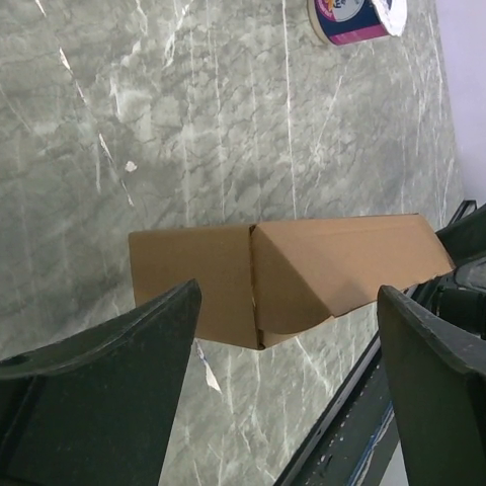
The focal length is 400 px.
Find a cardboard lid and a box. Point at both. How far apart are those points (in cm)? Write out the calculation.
Cardboard lid: at (318, 268), depth ~ 15.8 cm
Box: at (273, 278), depth ~ 15.5 cm
Gap across the image ~ 1.8 cm
Depth gap = 15.8 - 15.5 = 0.3 cm
Total distance = sqrt(gap across the image**2 + depth gap**2) = sqrt(1.8**2 + 0.3**2) = 1.8 cm
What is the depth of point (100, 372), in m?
0.079
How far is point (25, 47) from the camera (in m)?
0.174
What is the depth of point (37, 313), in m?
0.178
